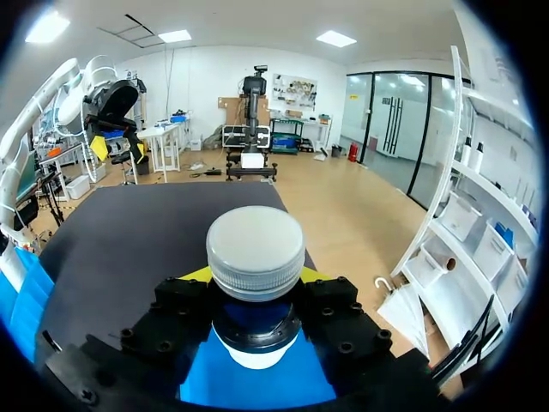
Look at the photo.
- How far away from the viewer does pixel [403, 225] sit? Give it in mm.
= 1757
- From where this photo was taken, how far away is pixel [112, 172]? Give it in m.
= 2.331
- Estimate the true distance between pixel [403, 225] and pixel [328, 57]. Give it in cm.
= 410.0
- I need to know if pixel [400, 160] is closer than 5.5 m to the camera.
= yes
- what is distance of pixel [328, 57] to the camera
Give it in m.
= 3.201
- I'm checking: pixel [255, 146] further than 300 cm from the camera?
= no
